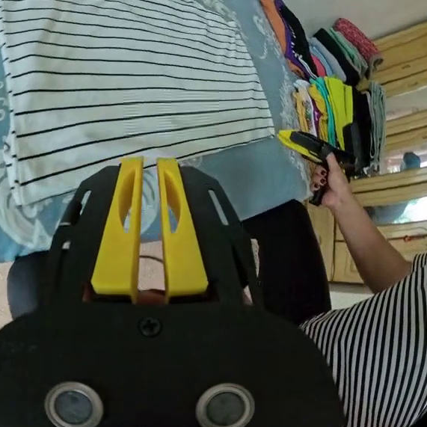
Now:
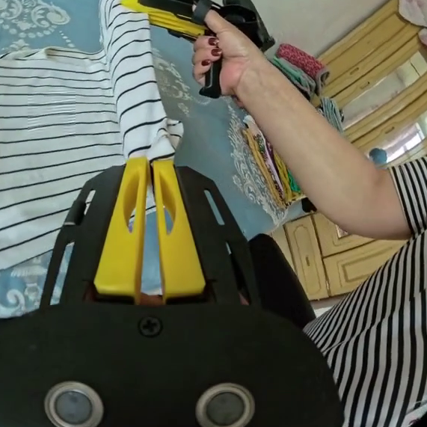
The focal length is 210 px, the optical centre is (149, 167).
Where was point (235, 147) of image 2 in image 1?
[285, 109]
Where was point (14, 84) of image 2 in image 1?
[79, 3]
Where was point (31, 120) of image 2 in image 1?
[96, 40]
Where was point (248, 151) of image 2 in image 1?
[295, 115]
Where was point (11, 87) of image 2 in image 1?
[75, 5]
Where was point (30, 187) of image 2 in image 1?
[94, 108]
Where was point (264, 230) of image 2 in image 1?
[297, 197]
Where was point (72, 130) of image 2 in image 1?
[139, 57]
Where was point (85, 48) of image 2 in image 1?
out of view
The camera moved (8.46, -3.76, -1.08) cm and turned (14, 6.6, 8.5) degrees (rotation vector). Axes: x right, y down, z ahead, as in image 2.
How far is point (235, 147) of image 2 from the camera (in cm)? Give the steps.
In image 1: (285, 109)
Lens distortion: too large to triangulate
Depth: about 101.9 cm
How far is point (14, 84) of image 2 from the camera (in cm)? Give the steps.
In image 1: (79, 3)
Lens distortion: too large to triangulate
Depth: about 44.4 cm
